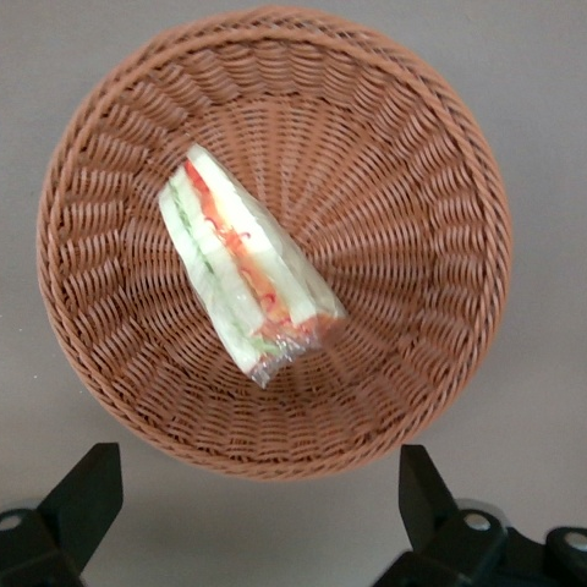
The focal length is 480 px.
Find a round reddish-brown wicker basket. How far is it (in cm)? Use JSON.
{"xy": [124, 136], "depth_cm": 29.2}
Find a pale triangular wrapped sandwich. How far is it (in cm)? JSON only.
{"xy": [243, 274], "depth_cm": 23.9}
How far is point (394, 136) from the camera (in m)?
0.307
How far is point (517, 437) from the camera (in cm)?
38.0
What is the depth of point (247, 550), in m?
0.403
